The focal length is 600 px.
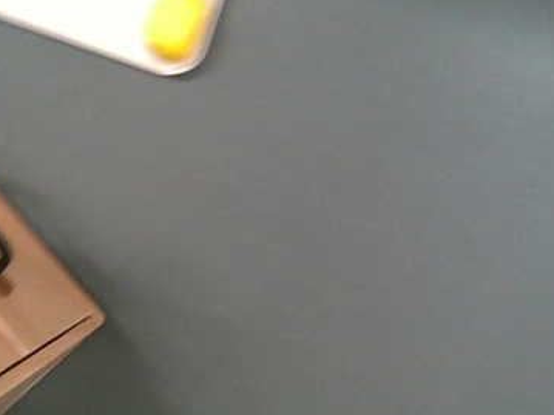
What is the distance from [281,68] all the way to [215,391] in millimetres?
374

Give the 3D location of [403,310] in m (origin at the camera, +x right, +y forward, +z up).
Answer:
(0.137, 0.653, -0.114)

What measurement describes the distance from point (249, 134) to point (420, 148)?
0.179 metres

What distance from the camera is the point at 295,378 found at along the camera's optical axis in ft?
2.219

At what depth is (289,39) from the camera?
62.8 cm

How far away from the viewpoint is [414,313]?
653mm

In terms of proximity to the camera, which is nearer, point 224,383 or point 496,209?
point 496,209

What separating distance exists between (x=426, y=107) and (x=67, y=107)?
38.8 centimetres

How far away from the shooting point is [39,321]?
1.862ft

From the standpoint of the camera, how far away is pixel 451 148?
627 mm

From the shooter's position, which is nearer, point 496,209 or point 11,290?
point 11,290

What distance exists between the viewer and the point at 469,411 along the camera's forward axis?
0.660m

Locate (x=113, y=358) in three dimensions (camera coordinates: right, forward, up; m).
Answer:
(-0.198, 0.697, -0.183)

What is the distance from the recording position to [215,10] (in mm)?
630

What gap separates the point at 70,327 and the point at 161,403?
6.44 inches

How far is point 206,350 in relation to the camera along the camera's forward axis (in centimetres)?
68.3

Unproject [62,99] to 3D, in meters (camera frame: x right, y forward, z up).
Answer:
(-0.241, 0.661, 0.121)

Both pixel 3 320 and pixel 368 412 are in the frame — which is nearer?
pixel 3 320

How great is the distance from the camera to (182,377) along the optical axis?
2.265 feet

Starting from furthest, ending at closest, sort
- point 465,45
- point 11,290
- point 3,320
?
point 465,45 > point 11,290 > point 3,320

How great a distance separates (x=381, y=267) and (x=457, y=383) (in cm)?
15.6

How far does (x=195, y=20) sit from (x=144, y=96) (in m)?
0.104

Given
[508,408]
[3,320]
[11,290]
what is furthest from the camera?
[508,408]
